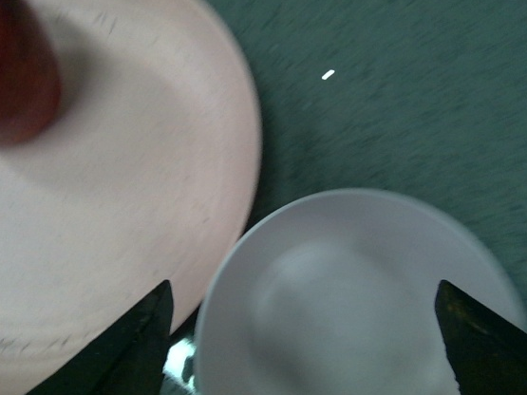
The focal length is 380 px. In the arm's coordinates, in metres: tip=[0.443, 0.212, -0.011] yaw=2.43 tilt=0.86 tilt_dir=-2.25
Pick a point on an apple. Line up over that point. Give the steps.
Apple: pixel (11, 80)
Where the gripper would land: (287, 311)
Error right in the picture ≈ -0.123 m
Error up in the picture ≈ 0.093 m
Picture right, in the arm's axes = (cos(yaw), sin(yaw)) = (cos(2.43), sin(2.43)) = (-0.757, 0.653)
Picture up, in the arm's axes = (-sin(yaw), cos(yaw)) = (-0.653, -0.757)
Move = error right × picture right + error up × picture up = -0.123 × (-0.757, 0.653) + 0.093 × (-0.653, -0.757) = (0.032, -0.151) m
Target = tip + move = (0.443, 0.212) + (0.032, -0.151) = (0.475, 0.061) m
Length of the move = √(0.032² + (-0.151)²) = 0.154 m
Lined up before the move (within 0.02 m)? 0.154 ≥ 0.02, so no
